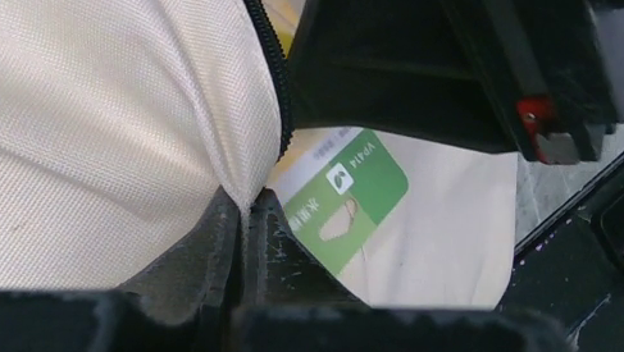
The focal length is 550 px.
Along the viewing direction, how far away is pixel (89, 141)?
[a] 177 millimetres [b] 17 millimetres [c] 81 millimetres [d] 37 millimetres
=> a
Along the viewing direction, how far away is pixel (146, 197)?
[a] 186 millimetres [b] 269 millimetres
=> a
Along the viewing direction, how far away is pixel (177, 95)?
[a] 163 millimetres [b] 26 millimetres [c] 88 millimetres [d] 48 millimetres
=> a
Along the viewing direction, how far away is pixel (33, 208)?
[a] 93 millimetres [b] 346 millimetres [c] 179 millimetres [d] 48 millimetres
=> c
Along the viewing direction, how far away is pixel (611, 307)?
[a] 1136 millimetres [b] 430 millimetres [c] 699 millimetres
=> b
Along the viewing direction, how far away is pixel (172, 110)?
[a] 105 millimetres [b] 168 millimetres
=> b
